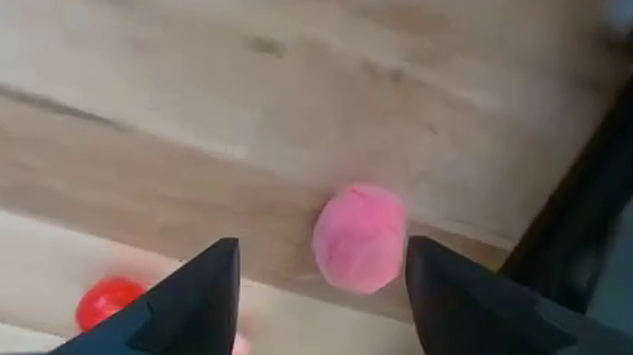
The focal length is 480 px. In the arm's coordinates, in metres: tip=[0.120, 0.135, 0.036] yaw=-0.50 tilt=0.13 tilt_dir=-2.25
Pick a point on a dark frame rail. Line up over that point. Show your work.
Dark frame rail: pixel (624, 226)
Where the gripper would land: (320, 158)
Offset right in the image ≈ 0.087 m
Offset up in the image ≈ -0.009 m
Image right, in the arm's axes = (cos(yaw), sin(yaw)) = (cos(-0.50), sin(-0.50)) = (0.878, -0.479)
Image up, in the arm's axes = (-sin(yaw), cos(yaw)) = (0.479, 0.878)
Move = offset right × image right + offset up × image up = 0.087 × (0.878, -0.479) + (-0.009) × (0.479, 0.878) = (0.072, -0.050) m
Target = tip + move = (0.120, 0.135) + (0.072, -0.050) = (0.192, 0.085) m
Distance to move = √(0.072² + (-0.050)²) = 0.088 m
Lined up before the move (within 0.02 m)? 0.088 ≥ 0.02, so no
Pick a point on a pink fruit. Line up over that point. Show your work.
Pink fruit: pixel (360, 236)
Where the gripper would land: (320, 158)
Offset right in the image ≈ 0.013 m
Offset up in the image ≈ -0.022 m
Image right, in the arm's axes = (cos(yaw), sin(yaw)) = (cos(-0.50), sin(-0.50)) = (0.878, -0.479)
Image up, in the arm's axes = (-sin(yaw), cos(yaw)) = (0.479, 0.878)
Move = offset right × image right + offset up × image up = 0.013 × (0.878, -0.479) + (-0.022) × (0.479, 0.878) = (0.001, -0.026) m
Target = tip + move = (0.120, 0.135) + (0.001, -0.026) = (0.121, 0.109) m
Distance to move = √(0.001² + (-0.026)²) = 0.026 m
Lined up before the move (within 0.02 m)? 0.026 ≥ 0.02, so no
